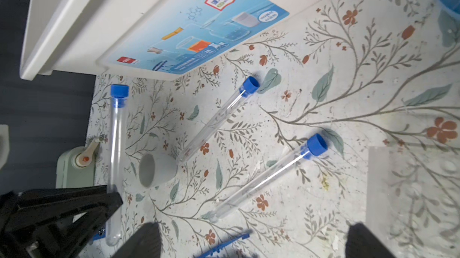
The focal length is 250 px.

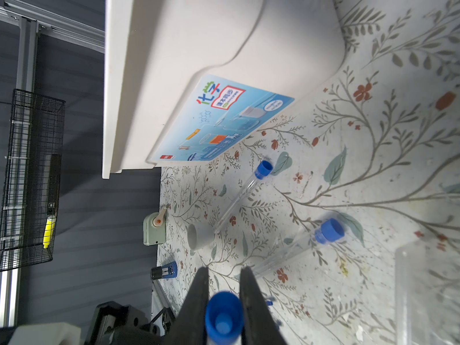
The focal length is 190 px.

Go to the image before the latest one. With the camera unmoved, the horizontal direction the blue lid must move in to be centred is right.
